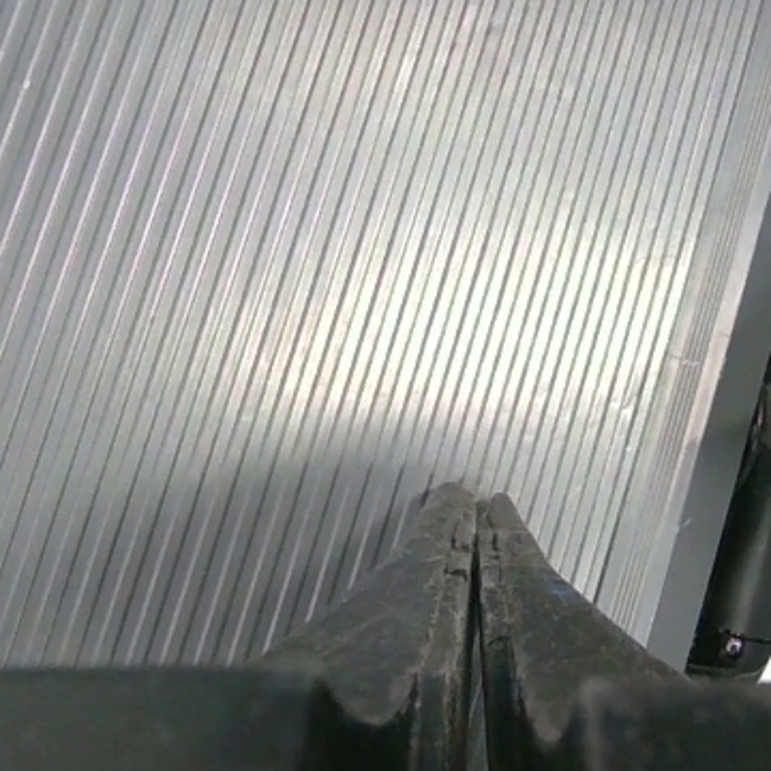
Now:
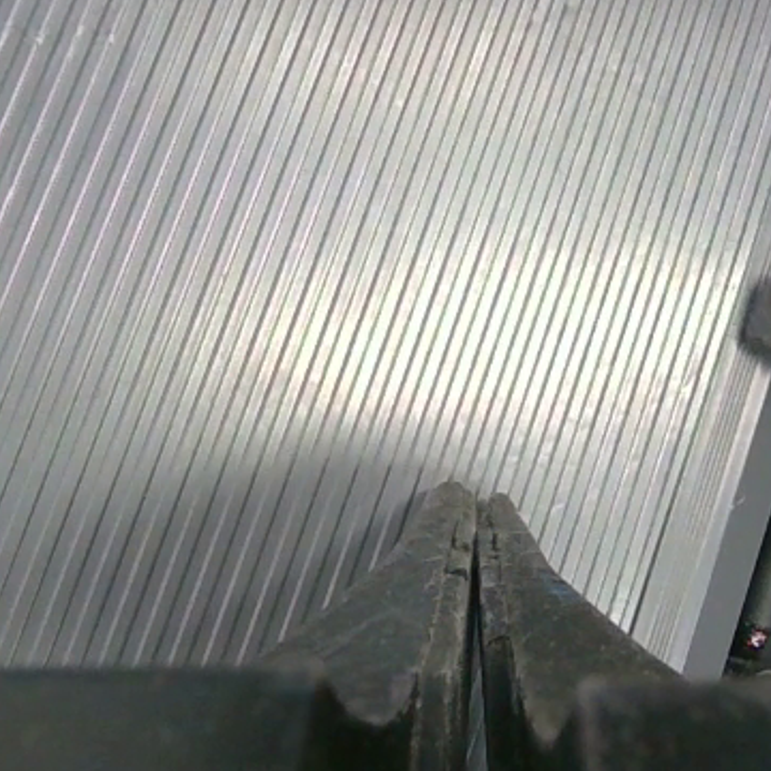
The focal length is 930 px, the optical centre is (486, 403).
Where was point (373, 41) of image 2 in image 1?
[294, 71]
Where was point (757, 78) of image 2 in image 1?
[690, 88]
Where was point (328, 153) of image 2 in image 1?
[252, 187]
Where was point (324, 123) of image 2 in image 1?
[247, 157]
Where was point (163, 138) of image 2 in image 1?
[84, 181]
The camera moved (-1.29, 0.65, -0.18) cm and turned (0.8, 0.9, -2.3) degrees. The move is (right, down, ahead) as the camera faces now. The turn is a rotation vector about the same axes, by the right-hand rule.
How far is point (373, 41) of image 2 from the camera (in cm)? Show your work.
Match in image 1: (294, 71)
Lens distortion: small
Corrected for the turn = (294, 71) rotated by (-0.8, -0.9, 2.3) degrees = (293, 77)
Parallax in x = 293 − 373 = -80 px
Pixels from centre = 293 − 486 = -193 px
Depth = (focal length × move right − pixels from centre × move ahead) / parallax = (930 × (-1.29) − (-193) × (-0.18)) / (-80) = (-1199.7 − 34.74) / (-80) = -1234.44 / (-80) = 15.4 cm
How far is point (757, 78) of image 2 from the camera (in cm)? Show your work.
Match in image 1: (690, 88)
Lens distortion: small
Corrected for the turn = (690, 88) rotated by (-0.8, -0.9, 2.3) degrees = (686, 112)
Parallax in x = 686 − 757 = -71 px
Pixels from centre = 686 − 486 = 200 px
Depth = (focal length × move right − pixels from centre × move ahead) / parallax = (930 × (-1.29) − 200 × (-0.18)) / (-71) = (-1199.7 − (-36)) / (-71) = -1163.7 / (-71) = 16.4 cm
